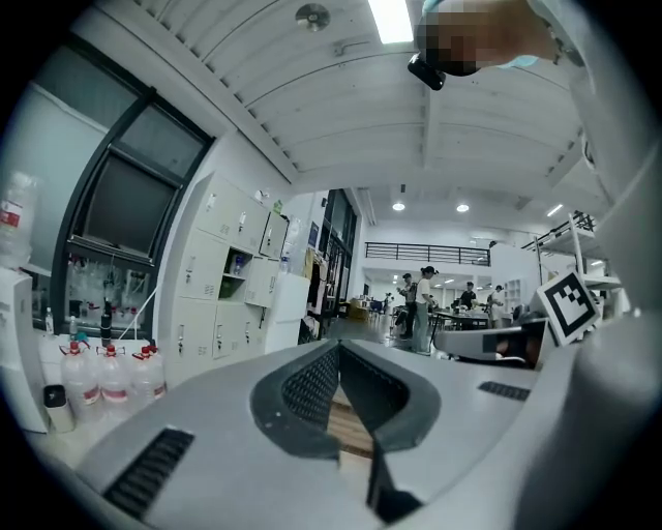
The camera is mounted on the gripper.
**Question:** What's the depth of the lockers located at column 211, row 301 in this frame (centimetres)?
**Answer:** 92.2 cm

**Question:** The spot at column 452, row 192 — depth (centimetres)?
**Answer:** 420.3 cm

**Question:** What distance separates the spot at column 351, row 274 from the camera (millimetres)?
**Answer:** 5403 mm

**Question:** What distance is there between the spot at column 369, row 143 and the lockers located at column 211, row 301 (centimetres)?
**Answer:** 223.5 cm

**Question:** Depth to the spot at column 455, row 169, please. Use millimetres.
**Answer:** 1439 mm

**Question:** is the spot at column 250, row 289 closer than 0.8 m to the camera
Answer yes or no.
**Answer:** no

